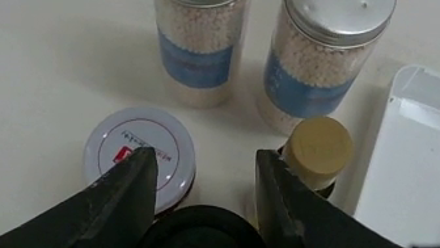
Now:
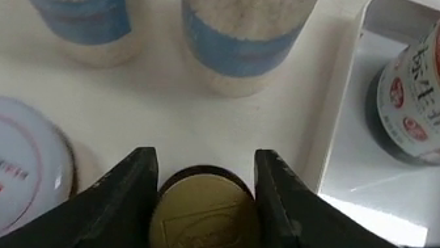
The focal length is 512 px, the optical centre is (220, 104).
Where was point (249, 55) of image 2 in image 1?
[314, 98]
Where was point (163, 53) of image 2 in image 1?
[242, 101]
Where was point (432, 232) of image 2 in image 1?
out of view
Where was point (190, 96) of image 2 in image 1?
[262, 134]
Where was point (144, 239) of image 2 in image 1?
on the gripper
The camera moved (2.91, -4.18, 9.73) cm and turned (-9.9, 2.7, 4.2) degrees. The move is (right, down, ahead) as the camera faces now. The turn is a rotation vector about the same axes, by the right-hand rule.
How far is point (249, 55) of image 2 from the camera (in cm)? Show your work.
In image 1: (314, 98)
Lens distortion: small
With the camera's turn undone = (314, 98) rotated by (9.9, -2.7, -4.2) degrees = (287, 3)
Disparity in y = 3 - 55 = -52 px
Pixels from centre = 3 - 104 = -101 px
Depth = (focal length · move down - pixels from centre · move ahead) / disparity = (512 · (-4.18) - (-101) · 9.73) / (-52) = (-2140.16 - (-982.73)) / (-52) = -1157.43 / (-52) = 22.3 cm
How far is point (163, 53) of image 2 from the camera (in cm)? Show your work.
In image 1: (242, 101)
Lens distortion: small
With the camera's turn undone = (242, 101) rotated by (9.9, -2.7, -4.2) degrees = (214, 11)
Disparity in x = 214 - 163 = 51 px
Pixels from centre = 214 - 220 = -6 px
Depth = (focal length · move right - pixels from centre · move ahead) / disparity = (512 · 2.91 - (-6) · 9.73) / 51 = (1489.92 - (-58.38)) / 51 = 1548.3 / 51 = 30.4 cm
